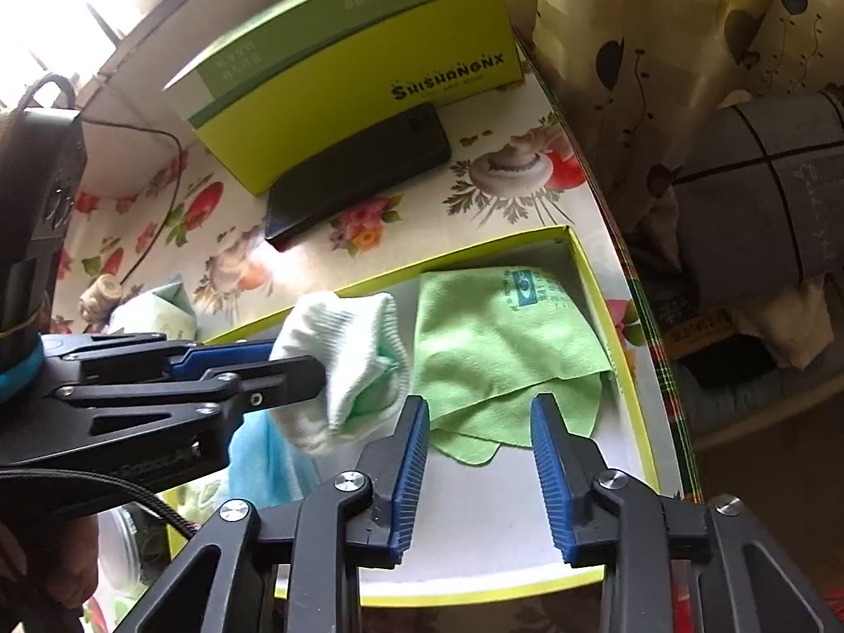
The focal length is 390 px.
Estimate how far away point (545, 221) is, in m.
0.22
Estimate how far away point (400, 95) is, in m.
0.28
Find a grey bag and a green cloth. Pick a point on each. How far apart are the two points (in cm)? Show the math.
Grey bag: pixel (778, 202), depth ≈ 33.7 cm
Green cloth: pixel (500, 336), depth ≈ 18.2 cm
Offset in the image plane ≈ 36.0 cm
Depth offset = 33.7 − 18.2 = 15.5 cm
Distance = √(offset in the image plane² + depth offset²) = √(36.0² + 15.5²) = 39.2 cm
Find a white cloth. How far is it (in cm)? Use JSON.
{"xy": [352, 333], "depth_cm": 15.3}
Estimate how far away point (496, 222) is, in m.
0.23
